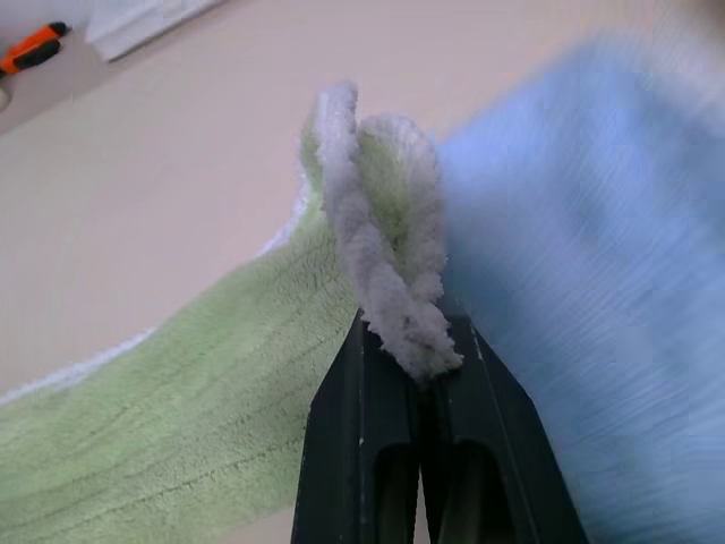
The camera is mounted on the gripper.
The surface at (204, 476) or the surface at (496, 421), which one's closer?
surface at (496, 421)
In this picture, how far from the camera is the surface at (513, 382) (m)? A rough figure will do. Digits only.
0.07
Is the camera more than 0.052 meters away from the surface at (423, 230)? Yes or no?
Yes.
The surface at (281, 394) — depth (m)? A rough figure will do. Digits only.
0.11
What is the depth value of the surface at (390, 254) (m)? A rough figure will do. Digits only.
0.07
